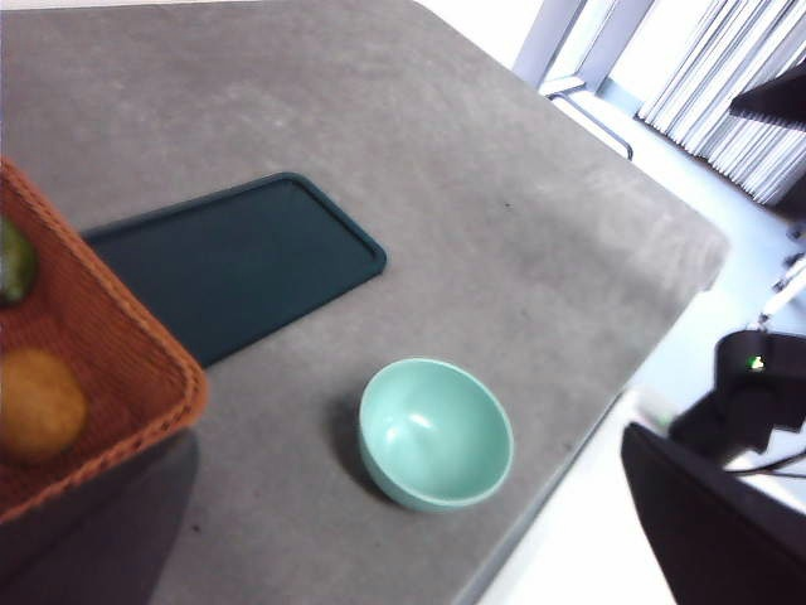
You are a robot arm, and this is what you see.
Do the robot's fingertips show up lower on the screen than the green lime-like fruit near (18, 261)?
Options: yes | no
yes
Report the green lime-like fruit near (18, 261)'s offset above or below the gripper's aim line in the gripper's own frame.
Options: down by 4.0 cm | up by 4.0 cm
down by 4.0 cm
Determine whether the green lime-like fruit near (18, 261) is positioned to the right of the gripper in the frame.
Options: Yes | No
No
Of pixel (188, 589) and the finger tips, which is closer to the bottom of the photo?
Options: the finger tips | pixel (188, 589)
pixel (188, 589)
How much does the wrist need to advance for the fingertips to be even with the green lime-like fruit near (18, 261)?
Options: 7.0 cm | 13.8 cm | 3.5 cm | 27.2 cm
27.2 cm
